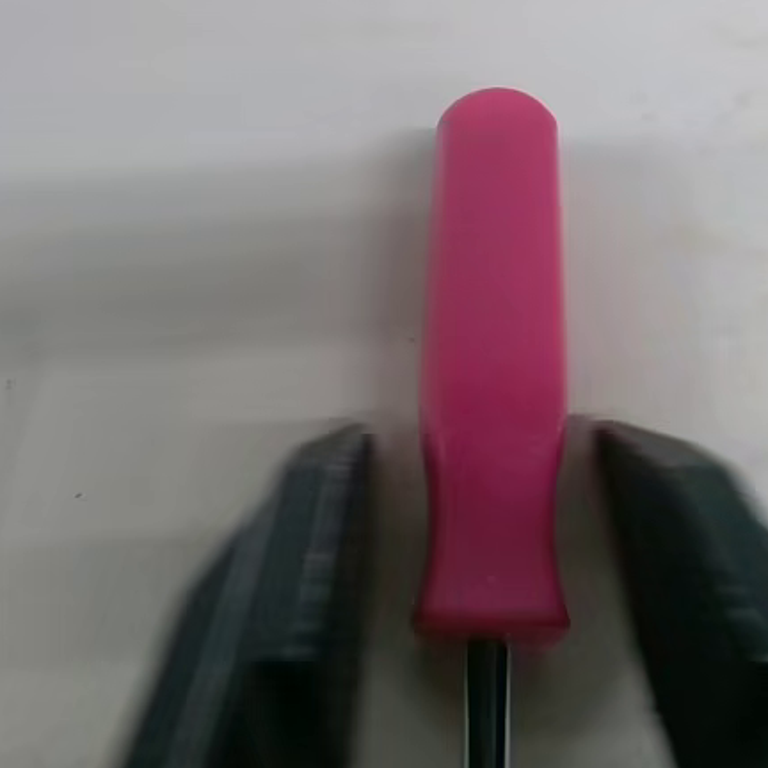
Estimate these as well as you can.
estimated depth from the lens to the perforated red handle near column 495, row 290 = 10.4 cm.
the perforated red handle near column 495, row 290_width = 2.0 cm.
